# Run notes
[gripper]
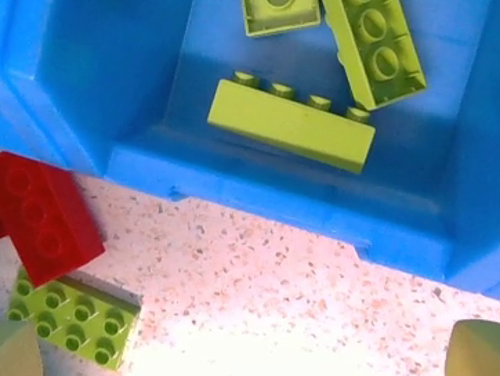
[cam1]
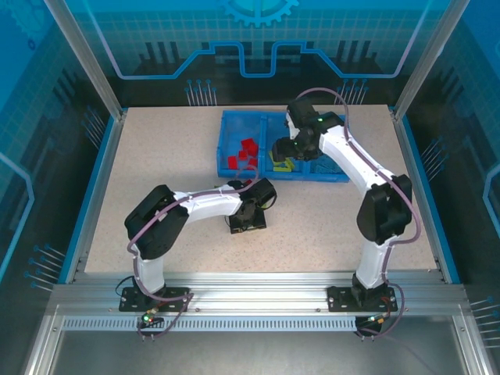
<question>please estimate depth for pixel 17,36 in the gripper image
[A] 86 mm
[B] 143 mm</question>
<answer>[B] 143 mm</answer>
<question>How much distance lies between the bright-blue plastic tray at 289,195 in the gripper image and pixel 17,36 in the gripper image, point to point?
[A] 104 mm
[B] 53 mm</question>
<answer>[A] 104 mm</answer>
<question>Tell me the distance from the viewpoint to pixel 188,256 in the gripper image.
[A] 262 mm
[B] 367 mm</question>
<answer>[A] 262 mm</answer>
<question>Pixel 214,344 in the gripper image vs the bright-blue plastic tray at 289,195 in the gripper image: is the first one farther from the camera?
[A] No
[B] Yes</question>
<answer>[B] Yes</answer>
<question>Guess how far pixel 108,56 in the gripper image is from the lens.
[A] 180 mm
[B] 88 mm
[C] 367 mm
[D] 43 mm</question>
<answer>[A] 180 mm</answer>
